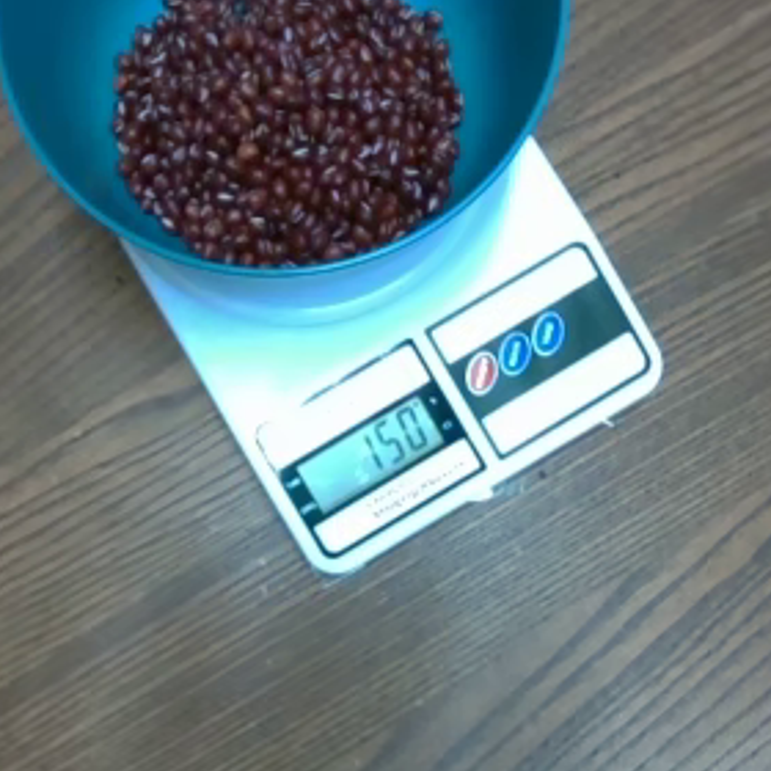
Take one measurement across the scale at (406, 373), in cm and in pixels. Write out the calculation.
Physical size: about 15.3 cm
Opposite edges: (225, 418), (582, 215)
Size in the image = sqrt((582 - 225)^2 + (418 - 215)^2) = 411 px
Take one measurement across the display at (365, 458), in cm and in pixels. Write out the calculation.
Physical size: about 5.2 cm
Opposite edges: (311, 490), (433, 419)
Size in the image = sqrt((433 - 311)^2 + (490 - 419)^2) = 141 px
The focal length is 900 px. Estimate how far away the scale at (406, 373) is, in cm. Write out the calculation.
Depth = focal length * physical size / size in the image = 900 * 15.3 / 411 = 33.5 cm
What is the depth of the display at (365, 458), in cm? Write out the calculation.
Depth = focal length * physical size / size in the image = 900 * 5.2 / 141 = 33.2 cm
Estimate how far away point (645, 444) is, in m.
0.35
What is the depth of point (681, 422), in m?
0.35
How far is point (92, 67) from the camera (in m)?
0.30
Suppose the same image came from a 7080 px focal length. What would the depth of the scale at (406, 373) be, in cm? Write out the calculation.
Depth = focal length * physical size / size in the image = 7080 * 15.3 / 411 = 263.6 cm
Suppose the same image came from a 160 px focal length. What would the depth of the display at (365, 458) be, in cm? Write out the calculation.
Depth = focal length * physical size / size in the image = 160 * 5.2 / 141 = 5.9 cm
